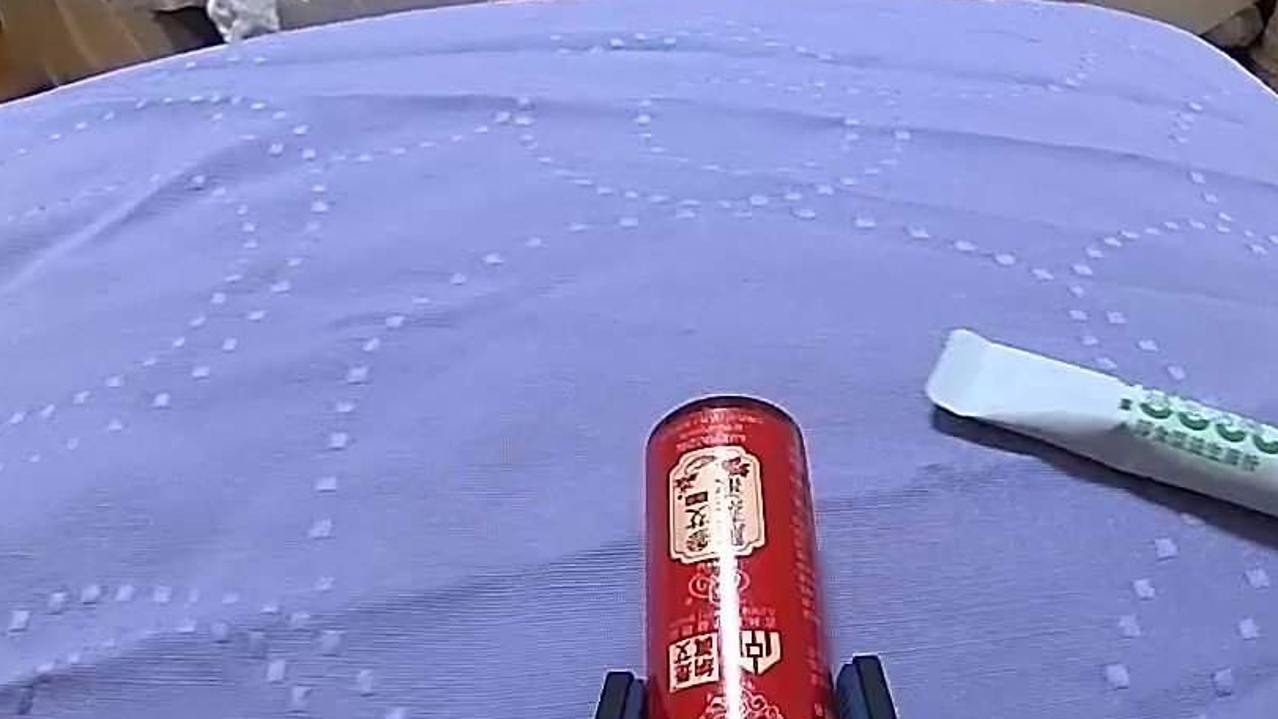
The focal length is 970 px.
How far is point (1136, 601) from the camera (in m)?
0.148
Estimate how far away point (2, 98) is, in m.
1.508
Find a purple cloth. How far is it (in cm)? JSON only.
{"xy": [109, 516], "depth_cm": 14.6}
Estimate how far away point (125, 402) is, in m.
0.163
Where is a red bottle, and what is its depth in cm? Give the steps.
Position in the image: (739, 686)
Endpoints: (648, 671), (824, 664)
Span in pixels = √((824 - 648)² + (671 - 664)²) = 176 px
Physical span ≈ 2.1 cm
Distance from the camera = focal length × physical span / span in pixels = 970 × 2.1 / 176 = 11.6 cm
